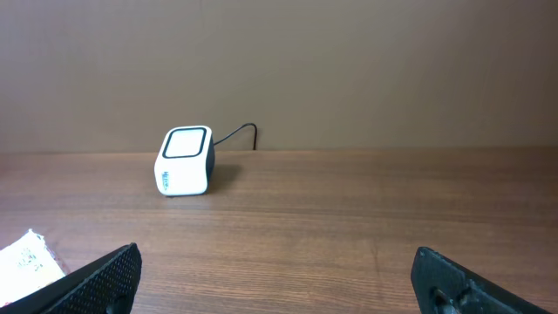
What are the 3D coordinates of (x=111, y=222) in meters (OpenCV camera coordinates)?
(-0.256, 0.104, 0.436)

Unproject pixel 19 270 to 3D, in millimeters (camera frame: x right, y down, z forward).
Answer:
(-250, 112, 274)

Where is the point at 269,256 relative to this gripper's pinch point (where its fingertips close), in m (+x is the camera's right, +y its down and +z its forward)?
(-0.008, 0.089, 0.253)

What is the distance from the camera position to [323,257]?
340 mm

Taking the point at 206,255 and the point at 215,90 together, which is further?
the point at 215,90

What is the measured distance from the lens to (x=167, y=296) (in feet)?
1.003

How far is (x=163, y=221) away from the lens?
430mm

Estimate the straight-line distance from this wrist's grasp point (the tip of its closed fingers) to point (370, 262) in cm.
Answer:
27.2

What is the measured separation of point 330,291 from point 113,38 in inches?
24.13

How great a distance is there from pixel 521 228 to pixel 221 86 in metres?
0.545

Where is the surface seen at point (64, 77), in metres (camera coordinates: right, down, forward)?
(-0.472, -0.176, 0.625)

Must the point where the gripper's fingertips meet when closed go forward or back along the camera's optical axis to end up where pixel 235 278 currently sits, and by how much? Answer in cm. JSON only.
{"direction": "forward", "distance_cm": 22.6}

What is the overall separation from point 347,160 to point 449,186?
7.17 inches

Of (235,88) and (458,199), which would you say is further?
(235,88)

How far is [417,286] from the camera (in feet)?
0.300

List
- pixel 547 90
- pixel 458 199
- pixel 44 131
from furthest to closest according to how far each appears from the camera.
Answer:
pixel 44 131 → pixel 547 90 → pixel 458 199

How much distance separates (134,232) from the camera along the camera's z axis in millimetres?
411

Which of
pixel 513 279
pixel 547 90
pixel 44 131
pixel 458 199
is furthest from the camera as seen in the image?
pixel 44 131

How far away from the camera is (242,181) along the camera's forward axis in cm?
52.1

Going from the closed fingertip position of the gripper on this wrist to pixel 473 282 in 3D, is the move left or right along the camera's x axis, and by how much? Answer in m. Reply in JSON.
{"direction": "right", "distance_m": 0.048}

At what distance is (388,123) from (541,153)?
29.0 cm

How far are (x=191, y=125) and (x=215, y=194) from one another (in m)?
0.223

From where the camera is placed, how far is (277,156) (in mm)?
608

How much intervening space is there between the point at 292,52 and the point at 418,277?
512 millimetres

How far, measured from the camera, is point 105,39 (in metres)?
0.576

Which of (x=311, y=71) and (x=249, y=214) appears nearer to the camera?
(x=249, y=214)

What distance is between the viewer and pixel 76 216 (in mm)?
458
